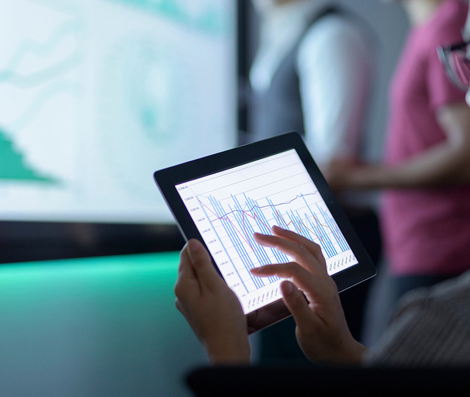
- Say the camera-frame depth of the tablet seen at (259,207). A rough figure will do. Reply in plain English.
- I'd say 867 mm.
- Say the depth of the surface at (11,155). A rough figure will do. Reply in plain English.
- I'd say 1298 mm.
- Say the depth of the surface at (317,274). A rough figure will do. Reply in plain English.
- I'd say 830 mm.
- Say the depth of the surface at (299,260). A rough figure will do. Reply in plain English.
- I'd say 830 mm.
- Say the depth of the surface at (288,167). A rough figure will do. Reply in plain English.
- I'd say 903 mm.
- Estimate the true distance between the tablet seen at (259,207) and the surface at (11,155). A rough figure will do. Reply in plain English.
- 626 mm
